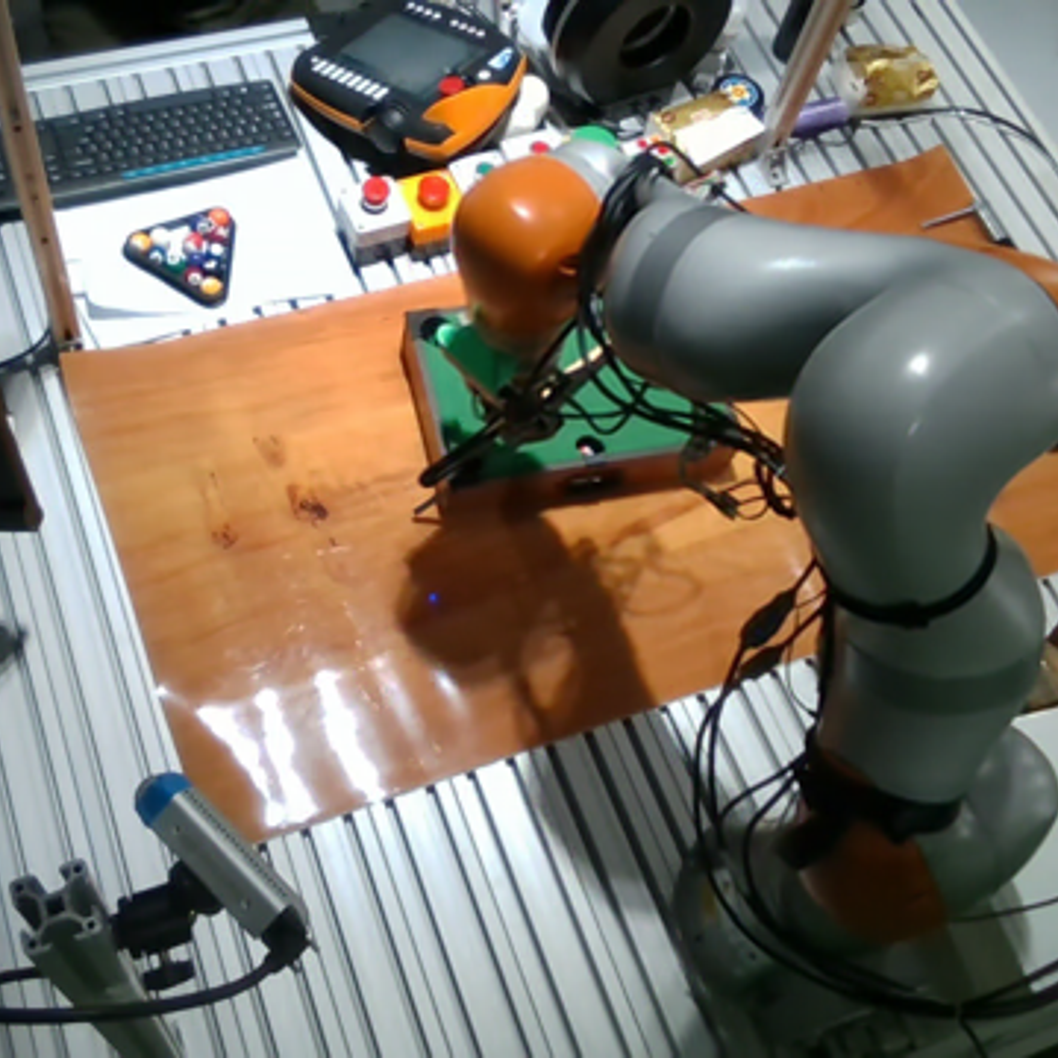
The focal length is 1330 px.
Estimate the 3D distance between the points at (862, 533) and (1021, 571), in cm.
14.2
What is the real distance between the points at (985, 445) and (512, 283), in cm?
40.9
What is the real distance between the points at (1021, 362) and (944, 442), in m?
0.067
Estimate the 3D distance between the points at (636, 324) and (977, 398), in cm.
26.0
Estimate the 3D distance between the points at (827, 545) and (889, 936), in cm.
32.8
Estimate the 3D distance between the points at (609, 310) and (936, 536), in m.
0.293
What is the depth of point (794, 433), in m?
0.783
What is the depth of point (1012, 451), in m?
0.757
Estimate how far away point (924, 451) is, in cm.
73.7
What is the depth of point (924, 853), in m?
0.923
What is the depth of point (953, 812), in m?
0.912
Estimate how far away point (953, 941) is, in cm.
97.1
